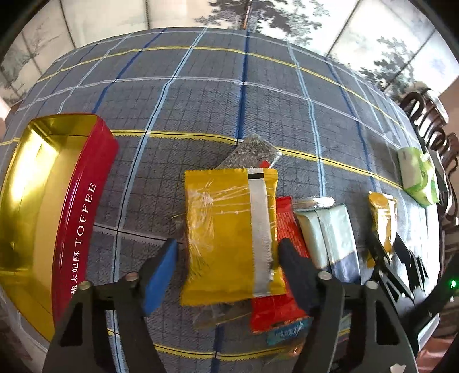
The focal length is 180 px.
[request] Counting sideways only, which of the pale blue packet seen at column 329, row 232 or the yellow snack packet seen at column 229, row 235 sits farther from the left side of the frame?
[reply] the pale blue packet
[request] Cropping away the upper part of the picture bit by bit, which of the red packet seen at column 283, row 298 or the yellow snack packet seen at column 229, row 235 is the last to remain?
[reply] the red packet
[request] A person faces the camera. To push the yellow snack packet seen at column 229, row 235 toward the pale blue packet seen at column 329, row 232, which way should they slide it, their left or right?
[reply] left
